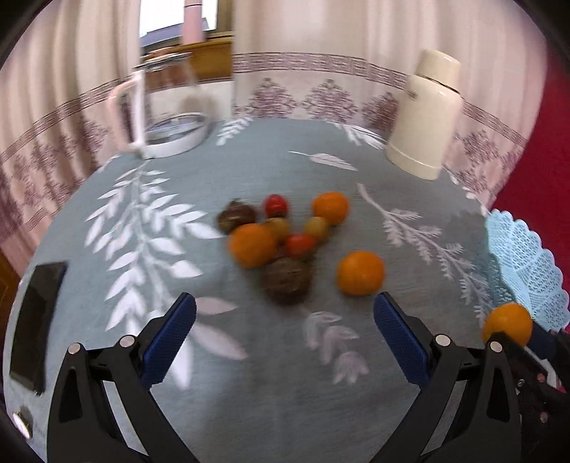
From where this photo was taken, how far away is the point at (x=418, y=211)?
A: 118 millimetres
B: 260 millimetres
C: 175 millimetres
Answer: B
Which one is less deep in the scene, the point at (x=180, y=106) or the point at (x=185, y=180)?
A: the point at (x=185, y=180)
B: the point at (x=180, y=106)
Answer: A
Please report the distance between the lens and the point at (x=445, y=154).
A: 314 millimetres
B: 605 millimetres
Answer: A
The point at (x=307, y=269) is less than 400 millimetres from camera, true?
A: Yes
B: No
Answer: A
Can you see whether the point at (x=145, y=156) or the point at (x=291, y=376) is farther from the camera?
A: the point at (x=291, y=376)
B: the point at (x=145, y=156)
Answer: B
Estimate the distance that separates the point at (x=180, y=106) and the point at (x=185, y=180).
A: 201 millimetres
B: 721 millimetres
C: 1365 millimetres
D: 381 millimetres
Answer: D
Please compute the straight-line distance between the point at (x=418, y=211) and the point at (x=307, y=269).
A: 109 millimetres
B: 198 millimetres
Answer: B
